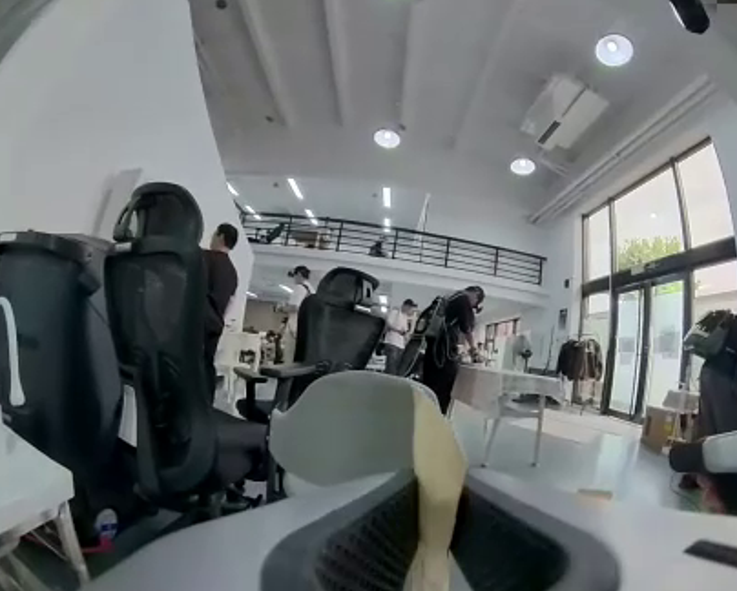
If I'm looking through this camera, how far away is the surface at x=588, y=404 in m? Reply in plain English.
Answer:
The camera sees the surface at x=588, y=404 at a depth of 3.74 metres.
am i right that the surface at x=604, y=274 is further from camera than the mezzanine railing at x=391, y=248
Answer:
No
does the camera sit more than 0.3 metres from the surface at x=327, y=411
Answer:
Yes
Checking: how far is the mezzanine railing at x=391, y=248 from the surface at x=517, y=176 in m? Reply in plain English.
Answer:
Measured in 3D, the distance from the mezzanine railing at x=391, y=248 to the surface at x=517, y=176 is 3.24 metres.
